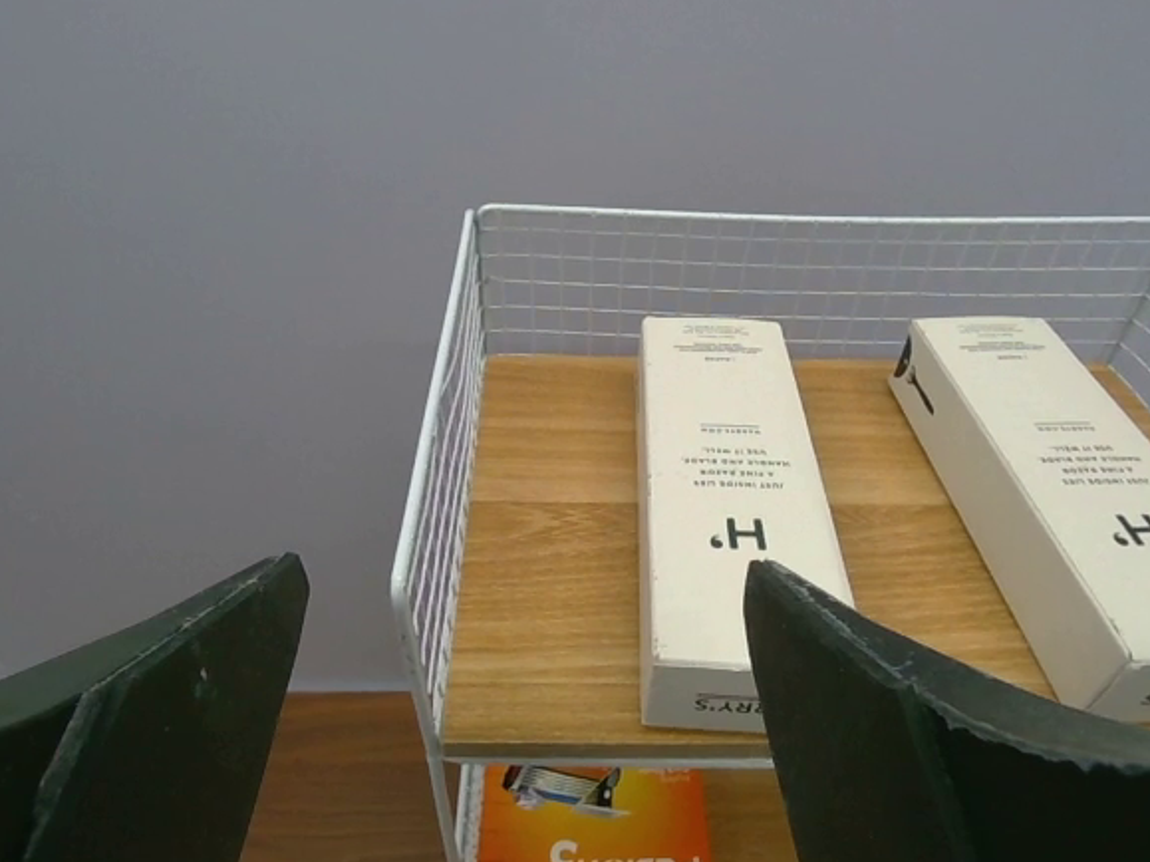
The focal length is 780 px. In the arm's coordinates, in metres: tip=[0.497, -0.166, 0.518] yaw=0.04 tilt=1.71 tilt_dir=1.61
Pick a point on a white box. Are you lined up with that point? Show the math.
White box: pixel (1071, 505)
Where the gripper would land if lowered vertically: (530, 789)
Offset right in the image: about 0.167 m
Offset up in the image: about 0.071 m
Image right, in the arm's axes = (cos(yaw), sin(yaw)) = (cos(0.04), sin(0.04)) = (0.999, 0.040)
Image up, in the arm's axes = (-sin(yaw), cos(yaw)) = (-0.040, 0.999)
Move = offset right * image right + offset up * image up = 0.167 * (0.999, 0.040) + 0.071 * (-0.040, 0.999) = (0.164, 0.078) m
New position = tip + move = (0.497, -0.166) + (0.164, 0.078) = (0.661, -0.088) m
Length of the move = sqrt(0.164^2 + 0.078^2) = 0.182 m
Lined up (within 0.02 m)? 0.182 >= 0.02, so no
